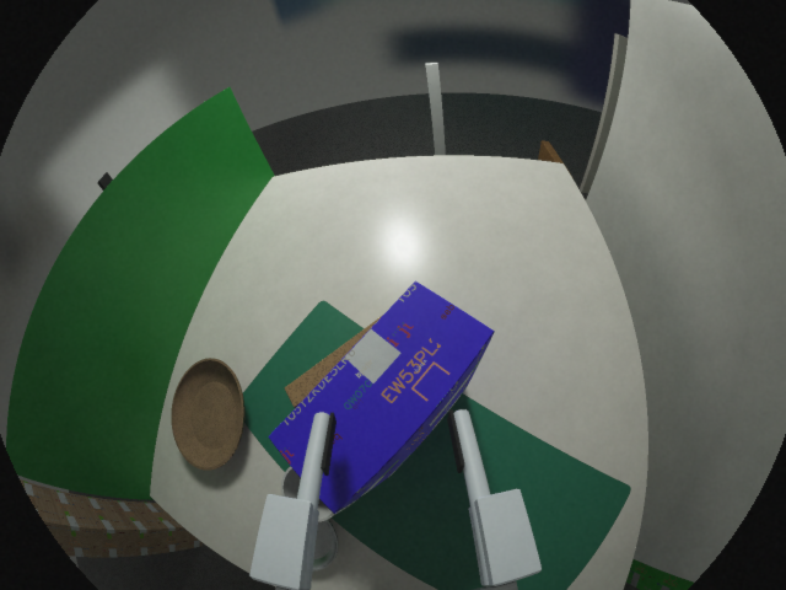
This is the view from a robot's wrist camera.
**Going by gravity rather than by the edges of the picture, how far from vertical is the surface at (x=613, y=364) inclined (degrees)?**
90 degrees.

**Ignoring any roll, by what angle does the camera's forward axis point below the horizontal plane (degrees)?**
57 degrees.

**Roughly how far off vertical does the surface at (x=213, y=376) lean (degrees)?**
68 degrees.

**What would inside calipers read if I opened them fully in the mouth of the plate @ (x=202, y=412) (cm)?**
19.5 cm.

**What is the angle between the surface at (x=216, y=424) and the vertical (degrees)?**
90 degrees.

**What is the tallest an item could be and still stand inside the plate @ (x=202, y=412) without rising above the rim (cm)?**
2.4 cm.

